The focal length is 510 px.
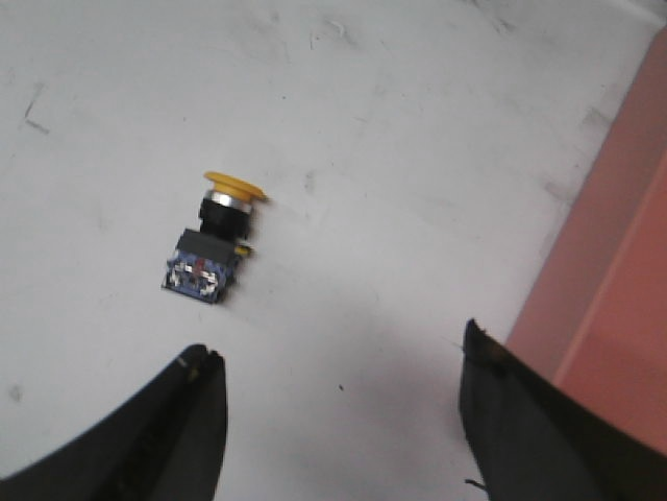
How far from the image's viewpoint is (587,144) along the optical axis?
337 mm

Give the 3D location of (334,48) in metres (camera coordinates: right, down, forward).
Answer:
(0.003, -0.126, 0.342)

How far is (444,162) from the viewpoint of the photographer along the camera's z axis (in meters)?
0.335

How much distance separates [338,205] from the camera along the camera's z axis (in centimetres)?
33.1

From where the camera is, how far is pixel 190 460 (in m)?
0.094

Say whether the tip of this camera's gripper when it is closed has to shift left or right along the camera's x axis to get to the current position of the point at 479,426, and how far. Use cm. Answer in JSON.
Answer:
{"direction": "right", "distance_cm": 2.7}

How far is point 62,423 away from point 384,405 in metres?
0.195

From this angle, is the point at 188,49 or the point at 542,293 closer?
the point at 542,293

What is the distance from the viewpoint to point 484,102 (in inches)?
13.37

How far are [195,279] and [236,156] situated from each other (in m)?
0.087

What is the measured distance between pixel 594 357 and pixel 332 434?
16.7 cm

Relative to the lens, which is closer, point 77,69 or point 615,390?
point 615,390

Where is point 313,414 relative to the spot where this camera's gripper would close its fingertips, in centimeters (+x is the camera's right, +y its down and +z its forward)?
(-1.3, 7.6, 19.9)

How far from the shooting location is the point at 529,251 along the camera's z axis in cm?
32.9

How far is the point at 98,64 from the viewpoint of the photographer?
0.337 metres

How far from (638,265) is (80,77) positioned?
14.77 inches

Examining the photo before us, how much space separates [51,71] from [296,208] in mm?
182

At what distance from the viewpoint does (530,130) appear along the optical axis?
33.8 cm

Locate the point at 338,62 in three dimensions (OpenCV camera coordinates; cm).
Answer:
(0.5, -11.7, 34.1)

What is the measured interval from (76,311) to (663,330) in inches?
14.28

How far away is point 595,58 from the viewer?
344 mm

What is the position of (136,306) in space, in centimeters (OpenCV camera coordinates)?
(-12.1, 4.2, 32.1)

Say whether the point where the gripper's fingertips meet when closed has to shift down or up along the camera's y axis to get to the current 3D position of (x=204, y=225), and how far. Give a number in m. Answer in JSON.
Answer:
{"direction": "up", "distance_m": 0.039}

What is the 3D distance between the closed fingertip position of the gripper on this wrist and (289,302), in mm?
209
